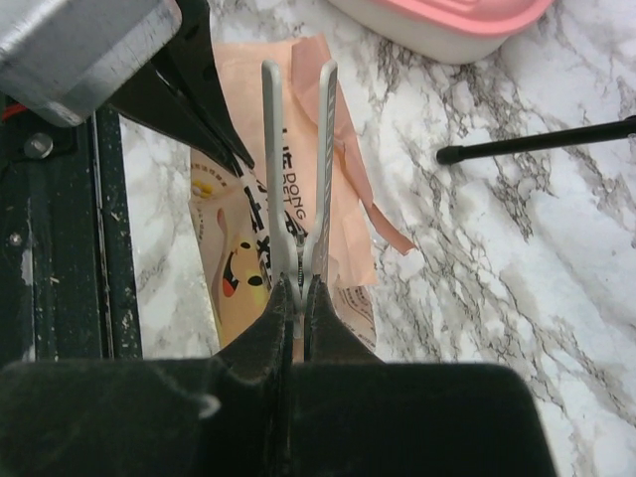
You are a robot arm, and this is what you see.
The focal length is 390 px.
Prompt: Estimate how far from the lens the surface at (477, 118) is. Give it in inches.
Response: Somewhere near 16.1 inches.

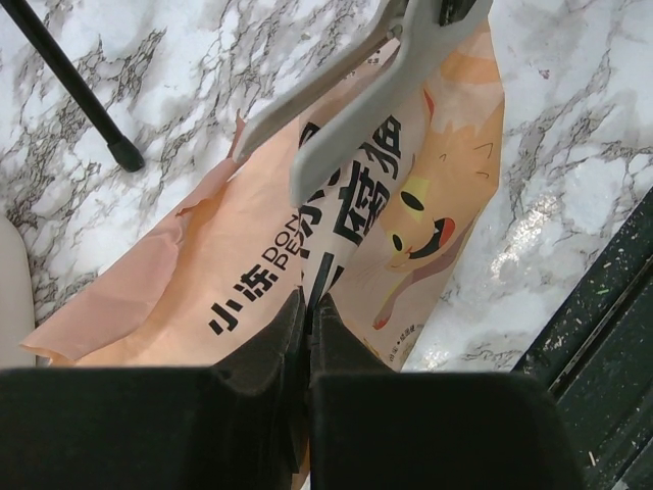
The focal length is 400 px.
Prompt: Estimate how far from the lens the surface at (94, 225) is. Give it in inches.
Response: Somewhere near 12.7 inches.

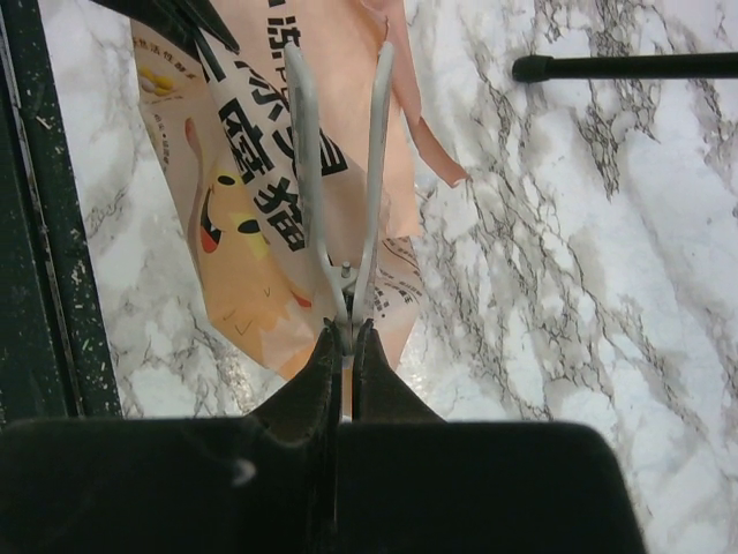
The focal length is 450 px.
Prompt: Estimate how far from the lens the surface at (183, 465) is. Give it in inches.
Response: Somewhere near 1.3 inches.

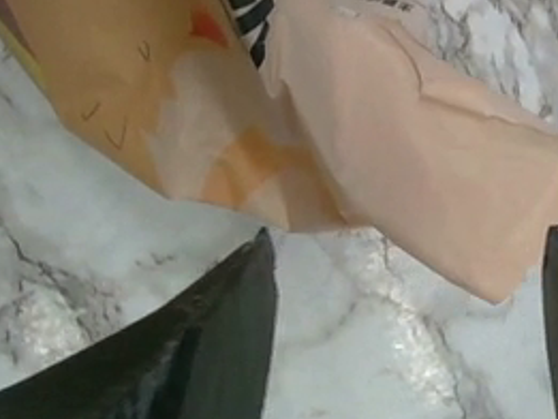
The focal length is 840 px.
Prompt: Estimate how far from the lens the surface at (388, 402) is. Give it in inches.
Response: Somewhere near 13.8 inches.

